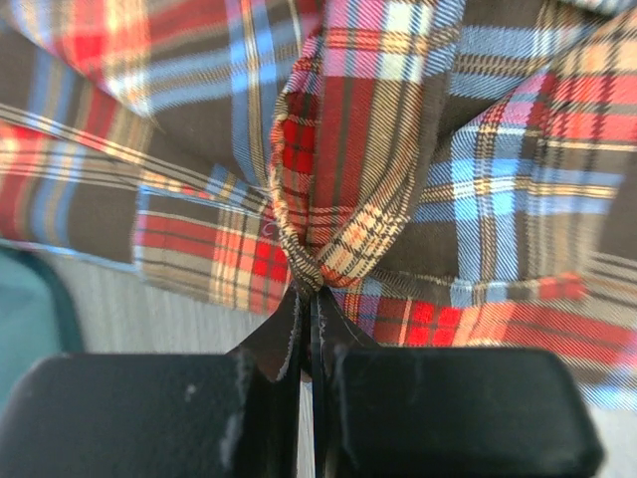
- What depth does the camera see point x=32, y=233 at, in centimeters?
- Roughly 22.3 cm.
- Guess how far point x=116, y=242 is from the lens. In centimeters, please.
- Roughly 21.1 cm.
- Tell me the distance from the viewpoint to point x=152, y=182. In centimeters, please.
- Roughly 20.6 cm.
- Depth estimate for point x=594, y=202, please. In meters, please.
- Roughly 0.135 m.
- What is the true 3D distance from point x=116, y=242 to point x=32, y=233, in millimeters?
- Roughly 57 mm.
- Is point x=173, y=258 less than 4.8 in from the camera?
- No.
